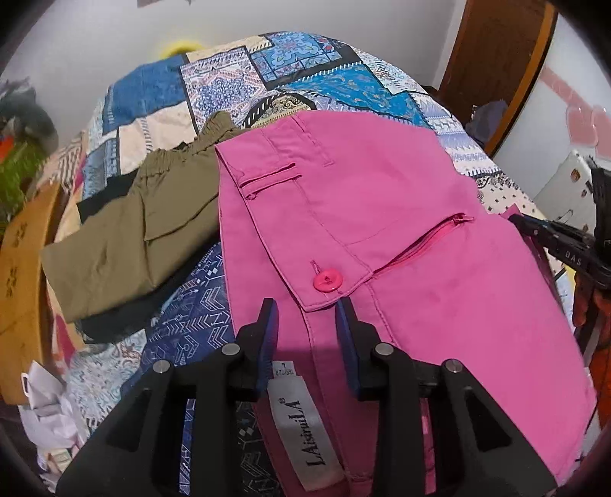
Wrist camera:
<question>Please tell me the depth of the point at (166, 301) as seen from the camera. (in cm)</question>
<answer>20.3 cm.</answer>
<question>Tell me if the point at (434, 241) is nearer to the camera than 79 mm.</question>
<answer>Nope.</answer>
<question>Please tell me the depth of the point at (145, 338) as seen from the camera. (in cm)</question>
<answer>19.3 cm.</answer>
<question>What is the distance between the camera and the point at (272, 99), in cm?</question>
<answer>29.3 cm.</answer>
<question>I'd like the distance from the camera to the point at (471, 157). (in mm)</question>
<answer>321 mm.</answer>
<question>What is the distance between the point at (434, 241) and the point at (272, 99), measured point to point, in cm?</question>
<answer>29.6 cm.</answer>
